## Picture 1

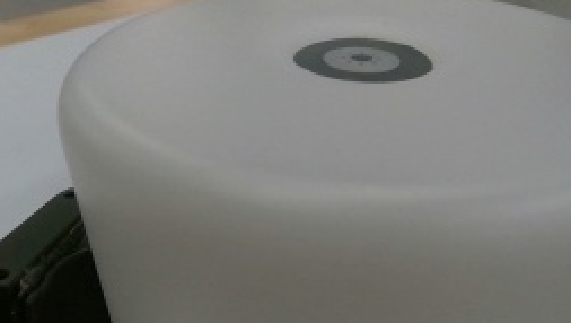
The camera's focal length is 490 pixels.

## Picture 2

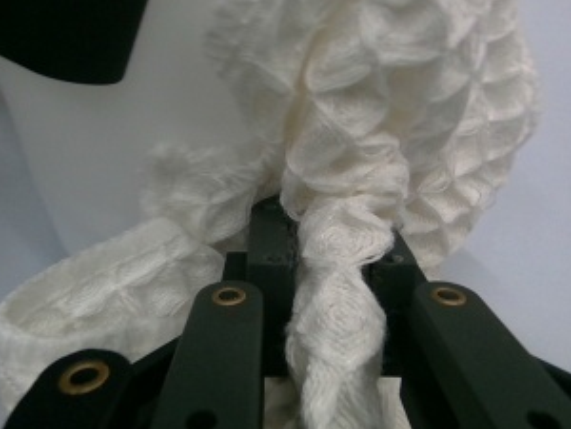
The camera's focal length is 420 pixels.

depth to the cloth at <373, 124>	84 millimeters
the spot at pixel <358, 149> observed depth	84 millimeters
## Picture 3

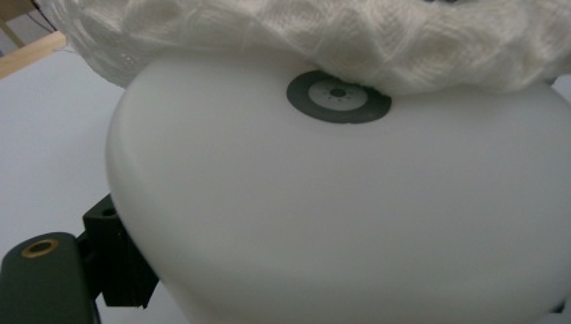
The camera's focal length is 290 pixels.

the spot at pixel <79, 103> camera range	261 millimeters
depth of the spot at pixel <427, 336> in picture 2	67 millimeters
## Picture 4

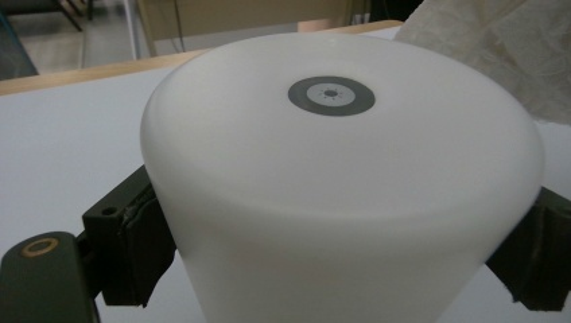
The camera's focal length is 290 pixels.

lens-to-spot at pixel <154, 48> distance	1516 millimeters
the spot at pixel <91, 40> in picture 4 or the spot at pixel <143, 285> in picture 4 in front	The spot at pixel <143, 285> in picture 4
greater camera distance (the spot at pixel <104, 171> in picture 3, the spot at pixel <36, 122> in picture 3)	The spot at pixel <36, 122> in picture 3
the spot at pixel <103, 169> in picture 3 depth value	213 millimeters
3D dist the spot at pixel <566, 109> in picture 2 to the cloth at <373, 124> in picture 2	189 millimeters
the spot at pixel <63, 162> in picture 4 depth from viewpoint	232 millimeters
